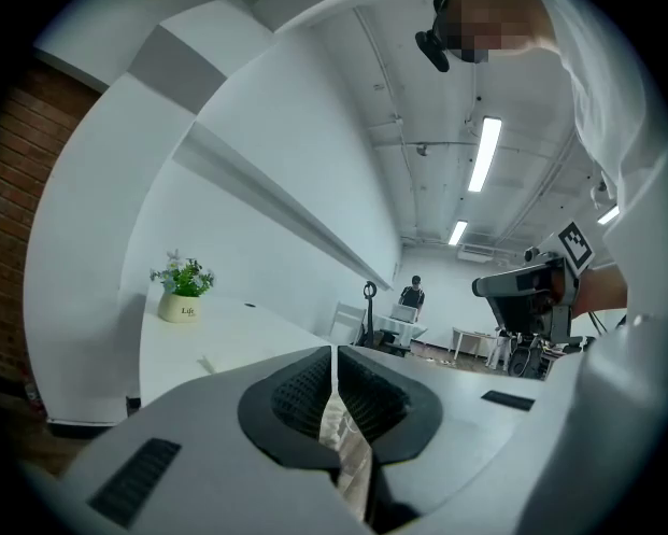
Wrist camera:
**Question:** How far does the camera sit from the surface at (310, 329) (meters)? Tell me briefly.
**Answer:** About 1.74 metres from the camera.

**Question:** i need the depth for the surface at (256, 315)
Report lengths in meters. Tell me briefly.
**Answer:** About 0.72 metres.

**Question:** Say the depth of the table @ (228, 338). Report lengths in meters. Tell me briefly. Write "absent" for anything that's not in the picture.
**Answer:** Its depth is about 0.40 metres.

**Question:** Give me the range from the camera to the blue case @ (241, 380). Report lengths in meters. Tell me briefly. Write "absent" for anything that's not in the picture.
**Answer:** absent

